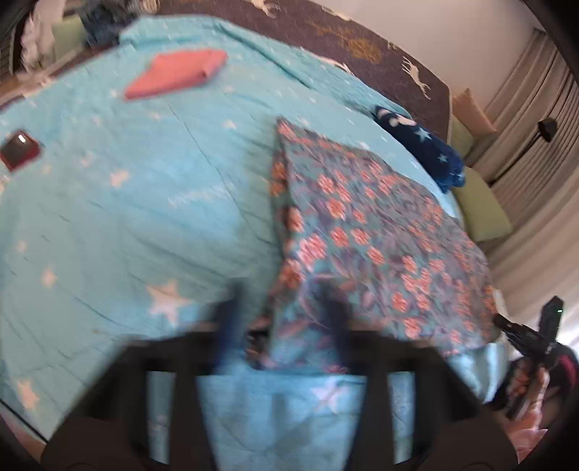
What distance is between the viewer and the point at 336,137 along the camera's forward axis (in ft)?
1.049

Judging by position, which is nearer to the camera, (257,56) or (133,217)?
(133,217)

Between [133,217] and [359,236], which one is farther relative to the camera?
[359,236]

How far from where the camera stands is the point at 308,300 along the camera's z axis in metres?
0.116

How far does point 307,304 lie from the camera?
0.114m

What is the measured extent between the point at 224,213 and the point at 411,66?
140.3 cm

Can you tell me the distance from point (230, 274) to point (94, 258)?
0.302ft

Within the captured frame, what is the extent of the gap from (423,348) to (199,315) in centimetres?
10.8

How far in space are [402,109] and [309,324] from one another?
1088mm

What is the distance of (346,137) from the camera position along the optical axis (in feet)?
1.106

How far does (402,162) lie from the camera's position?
1.348ft

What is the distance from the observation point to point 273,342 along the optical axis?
102 millimetres

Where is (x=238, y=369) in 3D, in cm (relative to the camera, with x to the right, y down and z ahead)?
(-2.3, 7.4, 9.9)

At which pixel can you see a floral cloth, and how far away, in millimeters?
[362,236], 179 millimeters

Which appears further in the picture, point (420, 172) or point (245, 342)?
point (420, 172)

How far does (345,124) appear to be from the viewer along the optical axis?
38.3 cm

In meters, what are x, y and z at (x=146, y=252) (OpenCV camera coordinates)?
(-0.082, 0.014, 0.118)

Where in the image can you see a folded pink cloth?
(177, 72)

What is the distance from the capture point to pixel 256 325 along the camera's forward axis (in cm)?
11.6
